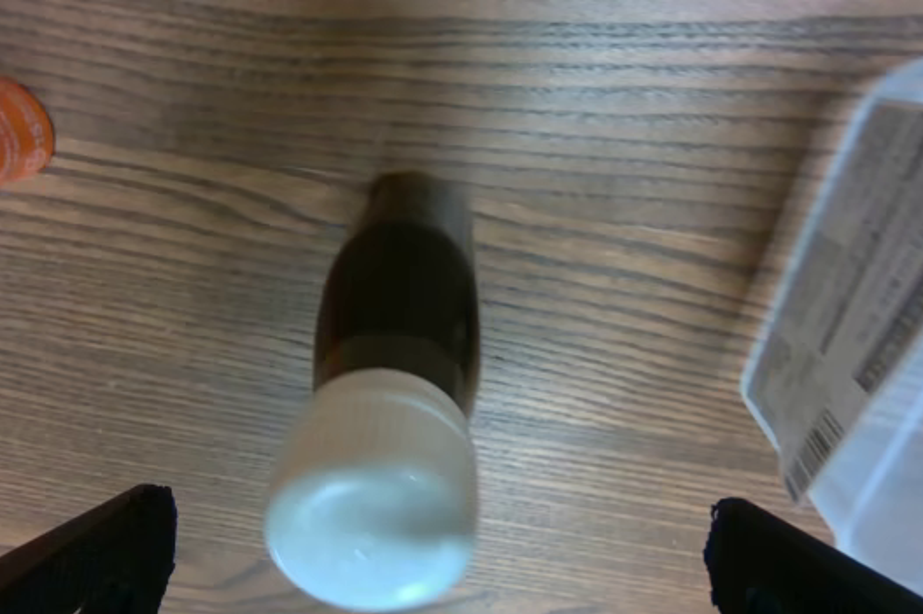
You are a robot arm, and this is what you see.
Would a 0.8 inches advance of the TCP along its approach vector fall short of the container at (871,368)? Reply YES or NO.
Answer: YES.
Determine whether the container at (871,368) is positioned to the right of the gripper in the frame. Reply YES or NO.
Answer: YES.
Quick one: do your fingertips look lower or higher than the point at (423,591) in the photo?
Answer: In the photo, the fingertips appear higher than the point at (423,591).
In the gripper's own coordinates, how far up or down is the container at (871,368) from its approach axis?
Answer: Estimate: 0.3 inches up.
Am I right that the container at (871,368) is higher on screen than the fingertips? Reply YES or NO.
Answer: YES.
